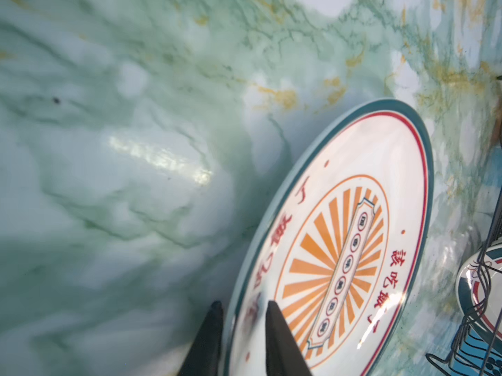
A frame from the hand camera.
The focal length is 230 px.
If the gripper were to line up with the plate seen at (333, 257), would it shift left or right?
Answer: Right
How far ahead of the fingertips is the plate seen at (333, 257), measured along the gripper's pointing direction? A rough figure will do.
Answer: 4cm
